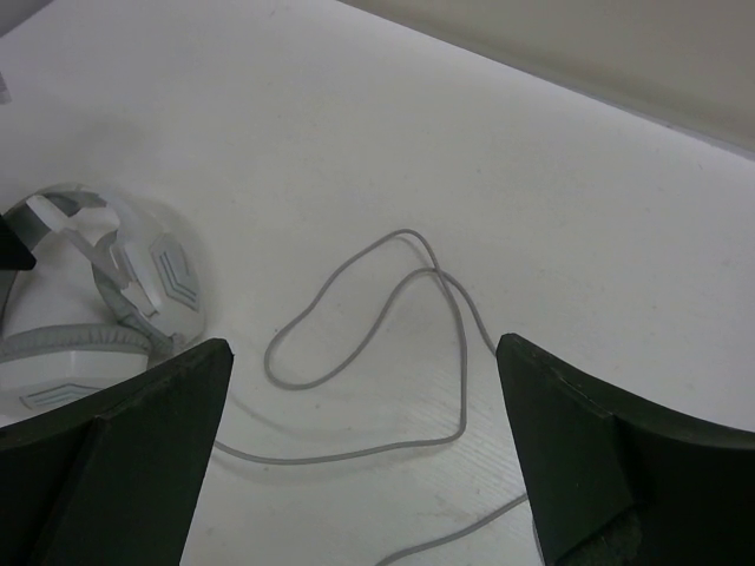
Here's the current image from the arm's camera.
If this photo were cut into a left photo and a right photo, which one, right or left, would the headphones located at 53,366 mostly be missing from?
right
To push the headphones located at 53,366 toward the gripper, which side of it should your hand go on, right or left, as seen from the camera?
left
